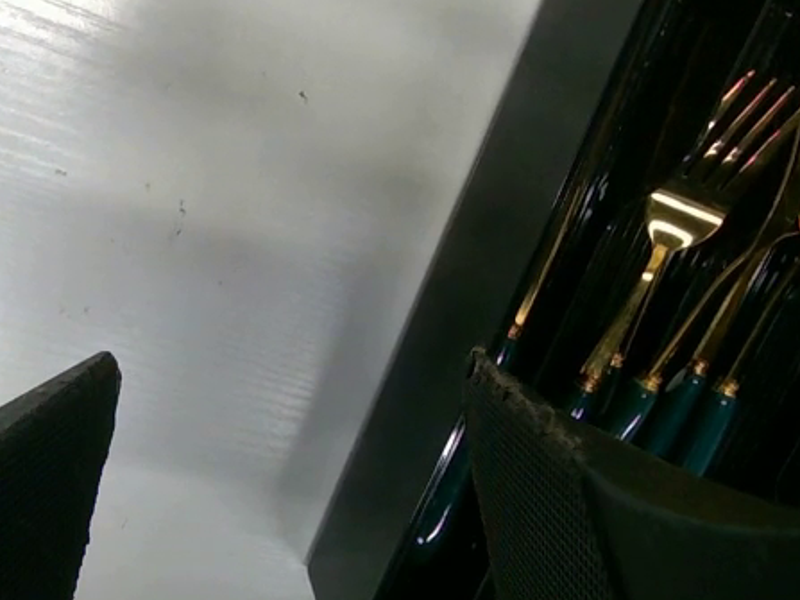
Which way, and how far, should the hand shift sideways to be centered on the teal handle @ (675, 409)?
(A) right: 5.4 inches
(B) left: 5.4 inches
(A) right: 5.4 inches

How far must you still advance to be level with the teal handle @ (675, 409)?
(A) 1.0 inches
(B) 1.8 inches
(B) 1.8 inches

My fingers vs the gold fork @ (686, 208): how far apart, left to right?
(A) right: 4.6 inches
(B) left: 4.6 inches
(A) right: 4.6 inches

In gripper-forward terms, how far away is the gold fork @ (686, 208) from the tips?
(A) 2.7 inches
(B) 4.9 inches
(A) 2.7 inches

